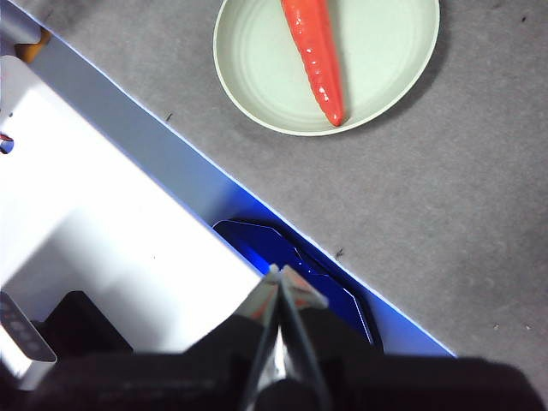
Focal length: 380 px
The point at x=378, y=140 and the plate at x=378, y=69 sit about 6.4 centimetres from each other.
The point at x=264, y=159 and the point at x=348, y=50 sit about 12.6 centimetres from each other.
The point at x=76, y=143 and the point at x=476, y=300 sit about 40.7 centimetres from each other.
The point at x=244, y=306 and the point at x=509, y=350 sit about 26.7 centimetres from each other.
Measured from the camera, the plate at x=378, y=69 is 34.2 centimetres away.
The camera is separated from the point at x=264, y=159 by 35.9 centimetres.
